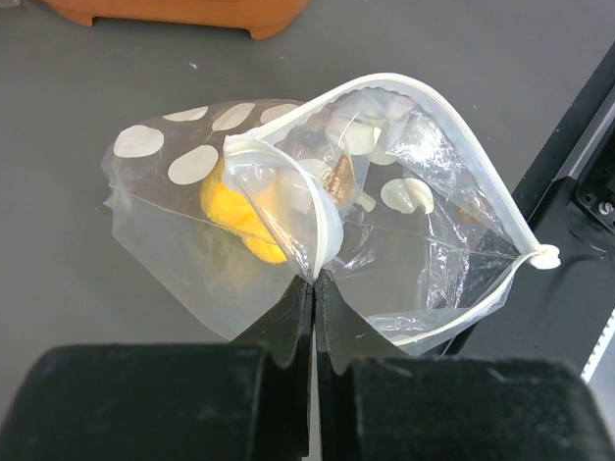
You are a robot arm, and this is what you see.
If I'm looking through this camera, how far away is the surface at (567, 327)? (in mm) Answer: 364
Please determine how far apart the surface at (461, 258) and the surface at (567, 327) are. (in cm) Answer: 19.6
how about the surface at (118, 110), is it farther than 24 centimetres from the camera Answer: yes
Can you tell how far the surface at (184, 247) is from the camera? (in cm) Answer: 29.5
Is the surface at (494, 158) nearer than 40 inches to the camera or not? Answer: yes
